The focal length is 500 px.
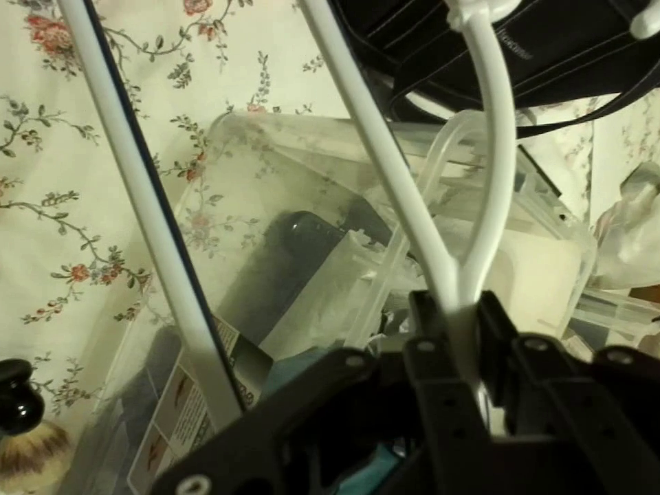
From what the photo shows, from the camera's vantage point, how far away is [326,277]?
46.7 centimetres

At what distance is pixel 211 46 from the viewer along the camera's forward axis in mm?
443

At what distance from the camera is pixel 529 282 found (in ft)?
2.08

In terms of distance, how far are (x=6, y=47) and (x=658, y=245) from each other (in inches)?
49.08

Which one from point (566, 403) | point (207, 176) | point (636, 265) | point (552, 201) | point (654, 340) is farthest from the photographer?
point (636, 265)

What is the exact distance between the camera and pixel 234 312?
1.816 feet

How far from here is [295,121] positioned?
17.15 inches

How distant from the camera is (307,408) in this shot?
0.10 metres

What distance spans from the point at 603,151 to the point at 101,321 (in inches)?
40.37

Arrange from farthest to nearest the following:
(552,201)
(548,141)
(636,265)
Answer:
(636,265), (548,141), (552,201)

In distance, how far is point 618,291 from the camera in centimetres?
127.8

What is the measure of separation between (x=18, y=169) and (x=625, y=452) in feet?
1.33

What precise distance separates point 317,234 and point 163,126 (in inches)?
7.74

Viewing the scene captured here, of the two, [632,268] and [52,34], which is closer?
[52,34]

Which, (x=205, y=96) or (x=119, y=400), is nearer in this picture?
(x=205, y=96)

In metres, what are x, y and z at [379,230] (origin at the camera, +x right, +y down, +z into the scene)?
(0.059, -0.020, 0.592)

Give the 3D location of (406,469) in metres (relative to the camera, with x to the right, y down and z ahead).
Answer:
(0.013, 0.038, 0.085)

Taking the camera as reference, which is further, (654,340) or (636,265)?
(636,265)

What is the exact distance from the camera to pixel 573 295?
2.134ft

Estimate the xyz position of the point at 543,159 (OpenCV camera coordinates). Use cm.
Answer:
(36.4, -15.1, 83.9)

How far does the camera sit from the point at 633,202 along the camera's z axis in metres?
1.17

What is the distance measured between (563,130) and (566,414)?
932mm

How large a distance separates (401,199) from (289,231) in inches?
15.85
